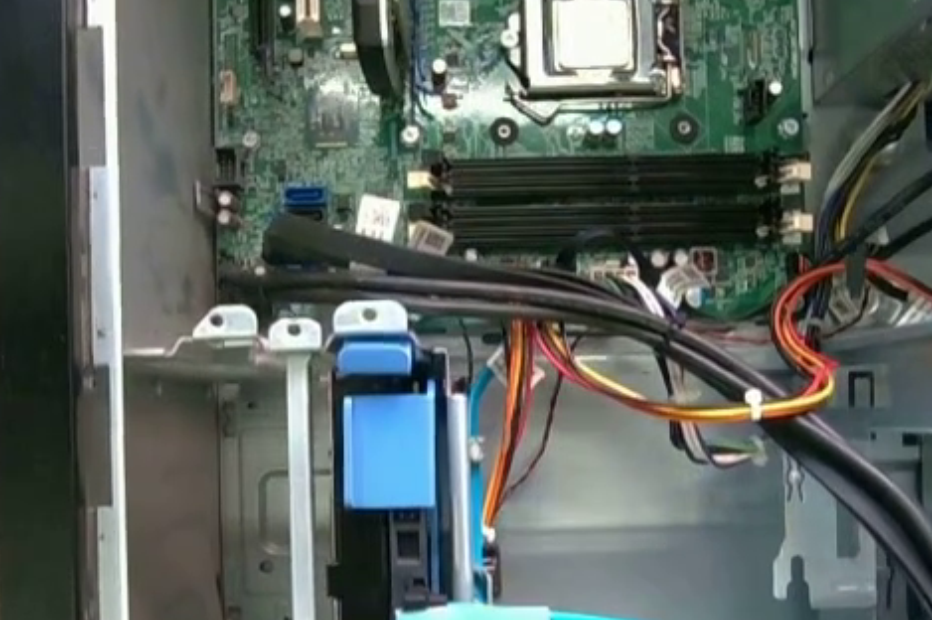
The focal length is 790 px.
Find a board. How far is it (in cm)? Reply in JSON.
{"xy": [312, 124], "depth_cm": 32.7}
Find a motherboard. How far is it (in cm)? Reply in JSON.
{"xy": [573, 96], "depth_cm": 32.5}
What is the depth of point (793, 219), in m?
0.307
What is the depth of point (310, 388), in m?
0.190
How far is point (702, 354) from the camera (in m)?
0.261
